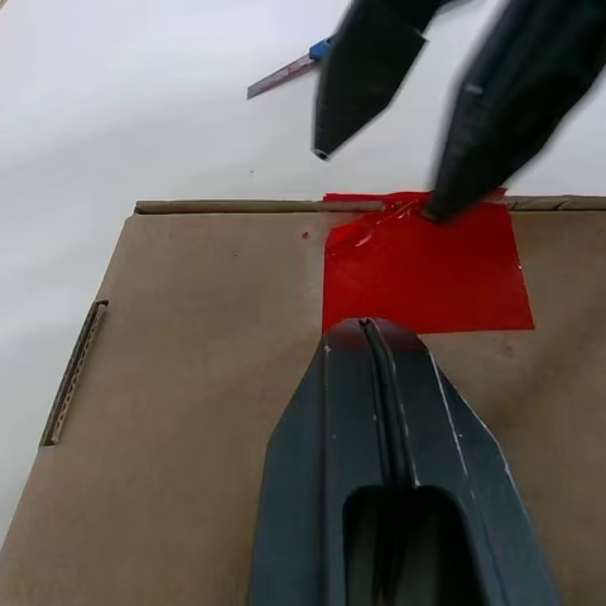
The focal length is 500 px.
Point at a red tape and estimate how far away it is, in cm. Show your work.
Pixel: (399, 268)
Opposite edges: (325, 262), (518, 262)
Size in the image = 518 - 325 = 193 px
Real size: about 4.4 cm
Distance from the camera = focal length * real size / size in the image = 500 * 4.4 / 193 = 11.4 cm
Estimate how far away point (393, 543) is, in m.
0.06
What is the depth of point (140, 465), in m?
0.09
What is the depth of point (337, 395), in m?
0.07
